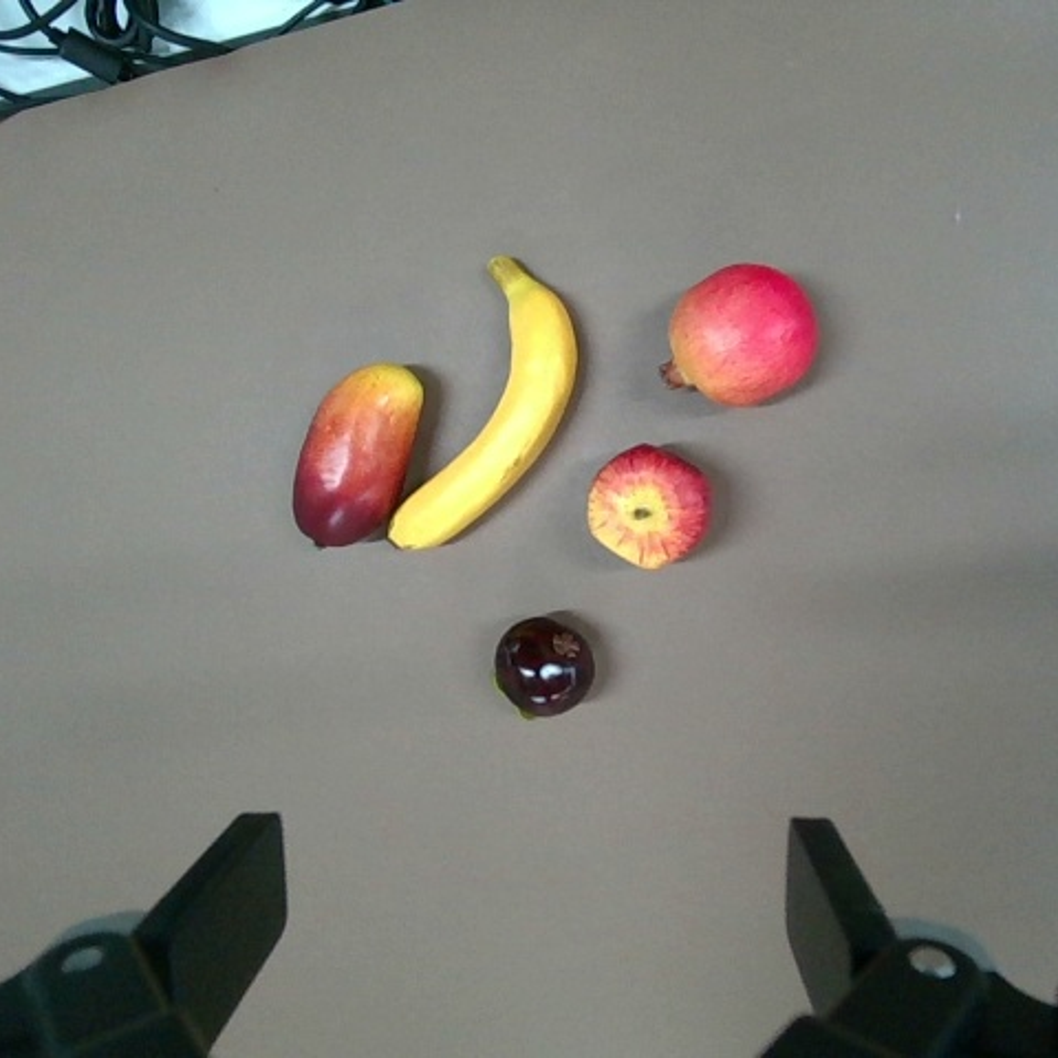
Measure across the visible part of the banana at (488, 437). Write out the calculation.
True span ≈ 16.4 cm
Edges: (449, 540), (546, 287)
Apparent span = √((546 − 449)² + (540 − 287)²) = 271 px
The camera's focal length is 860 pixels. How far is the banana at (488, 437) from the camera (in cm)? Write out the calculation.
Depth = focal length × true span ÷ apparent span = 860 × 16.4 ÷ 271 = 52.0 cm
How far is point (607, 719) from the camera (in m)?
0.552
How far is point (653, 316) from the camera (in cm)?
51.7
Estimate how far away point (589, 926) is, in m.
0.573
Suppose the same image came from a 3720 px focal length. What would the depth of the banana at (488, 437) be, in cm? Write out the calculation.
Depth = focal length × true span ÷ apparent span = 3720 × 16.4 ÷ 271 = 225.1 cm
